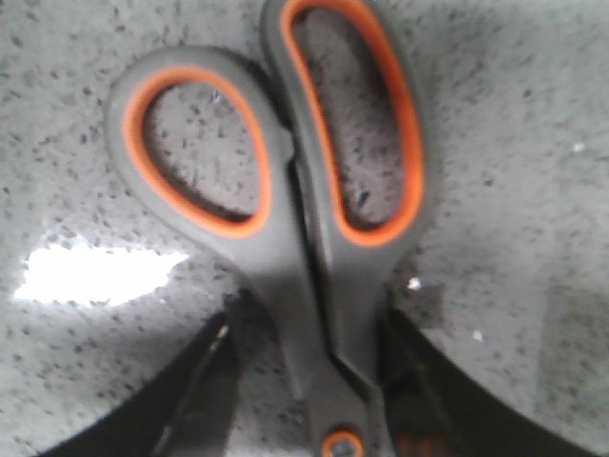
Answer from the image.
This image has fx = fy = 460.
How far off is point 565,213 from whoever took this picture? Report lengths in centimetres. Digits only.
13.3
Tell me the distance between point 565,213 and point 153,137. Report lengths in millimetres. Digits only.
113
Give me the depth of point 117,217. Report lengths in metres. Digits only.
0.116
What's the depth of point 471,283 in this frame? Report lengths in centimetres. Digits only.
13.0
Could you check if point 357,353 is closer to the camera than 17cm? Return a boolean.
True
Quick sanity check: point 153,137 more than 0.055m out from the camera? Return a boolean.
True
